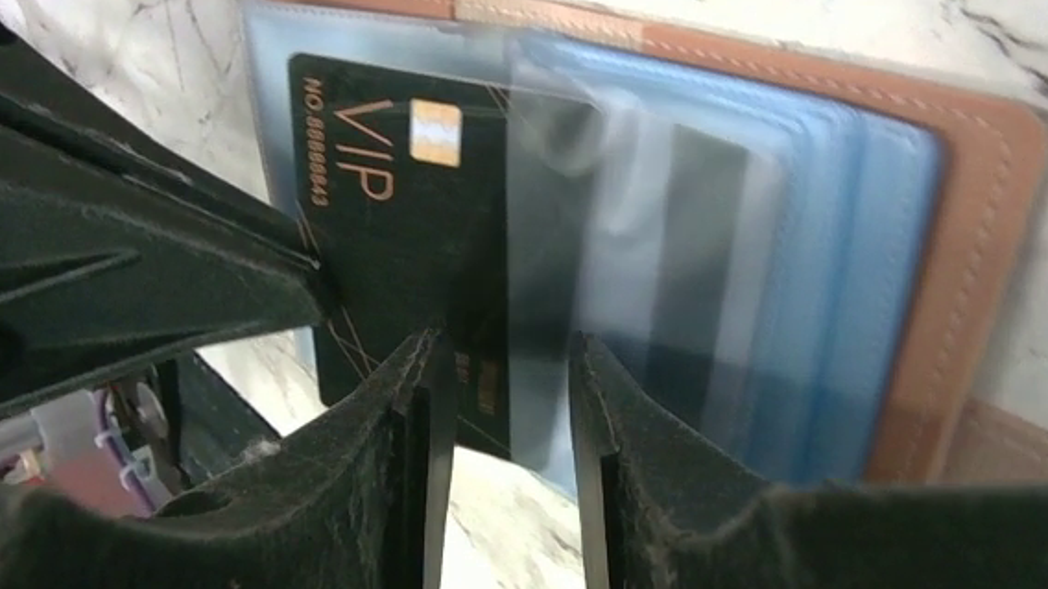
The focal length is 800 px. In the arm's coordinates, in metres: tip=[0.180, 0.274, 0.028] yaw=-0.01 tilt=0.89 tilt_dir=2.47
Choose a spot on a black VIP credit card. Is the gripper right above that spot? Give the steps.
Black VIP credit card: at (401, 132)
Spot straight below the gripper: (532, 337)
Offset right in the picture ≈ -0.024 m
Offset up in the picture ≈ 0.038 m
Picture right, in the arm's axes = (cos(yaw), sin(yaw)) = (cos(-0.01), sin(-0.01)) = (1.000, -0.010)
Picture up, in the arm's axes = (-sin(yaw), cos(yaw)) = (0.010, 1.000)
Move = offset right · picture right + offset up · picture up = -0.024 · (1.000, -0.010) + 0.038 · (0.010, 1.000) = (-0.024, 0.038) m
Target = tip + move = (0.180, 0.274) + (-0.024, 0.038) = (0.156, 0.312) m
Distance to move = √((-0.024)² + 0.038²) = 0.045 m
Lined up (within 0.02 m)? 0.045 ≥ 0.02, so no
